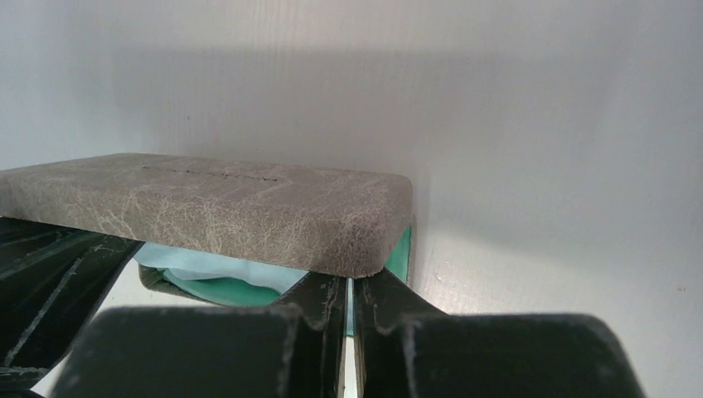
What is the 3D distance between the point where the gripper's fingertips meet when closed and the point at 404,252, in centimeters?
3.4

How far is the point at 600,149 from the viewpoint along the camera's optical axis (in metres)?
0.143

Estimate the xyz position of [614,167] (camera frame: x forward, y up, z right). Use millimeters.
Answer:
(143, 13, 106)

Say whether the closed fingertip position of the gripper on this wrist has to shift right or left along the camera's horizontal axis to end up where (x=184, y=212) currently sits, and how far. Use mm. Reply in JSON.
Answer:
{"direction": "left", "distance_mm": 50}

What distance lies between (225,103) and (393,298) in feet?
0.511

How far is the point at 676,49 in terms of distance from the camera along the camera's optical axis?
0.130 m

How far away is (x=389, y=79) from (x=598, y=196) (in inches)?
4.05

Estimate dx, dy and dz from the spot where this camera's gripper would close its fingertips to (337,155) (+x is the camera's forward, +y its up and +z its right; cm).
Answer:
(3.0, 3.9, -0.7)

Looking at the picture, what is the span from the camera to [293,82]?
0.586ft

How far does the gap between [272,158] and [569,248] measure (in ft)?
0.489

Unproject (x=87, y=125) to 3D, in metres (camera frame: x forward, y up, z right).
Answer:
(0.228, 0.048, -0.173)

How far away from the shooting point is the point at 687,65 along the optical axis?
13.0cm

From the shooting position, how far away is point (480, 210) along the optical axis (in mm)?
163

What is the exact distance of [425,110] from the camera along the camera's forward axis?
0.162 m

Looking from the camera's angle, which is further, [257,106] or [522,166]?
[257,106]

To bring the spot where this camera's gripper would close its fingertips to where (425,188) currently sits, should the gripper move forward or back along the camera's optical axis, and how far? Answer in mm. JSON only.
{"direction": "forward", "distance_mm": 19}

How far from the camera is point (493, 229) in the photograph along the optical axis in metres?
0.163

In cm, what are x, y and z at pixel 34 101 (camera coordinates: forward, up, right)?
(23.9, 6.6, -21.7)

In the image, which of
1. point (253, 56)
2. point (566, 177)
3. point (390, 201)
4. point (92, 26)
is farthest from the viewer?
point (92, 26)

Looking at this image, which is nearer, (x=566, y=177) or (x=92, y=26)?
(x=566, y=177)

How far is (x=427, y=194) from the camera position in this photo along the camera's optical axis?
0.169 metres

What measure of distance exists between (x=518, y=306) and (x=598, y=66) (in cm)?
10.7

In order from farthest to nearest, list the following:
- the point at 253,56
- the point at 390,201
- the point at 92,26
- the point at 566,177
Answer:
1. the point at 92,26
2. the point at 253,56
3. the point at 566,177
4. the point at 390,201

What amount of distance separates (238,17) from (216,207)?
12.3 cm

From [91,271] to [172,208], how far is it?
0.285ft

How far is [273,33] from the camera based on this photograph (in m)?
0.177
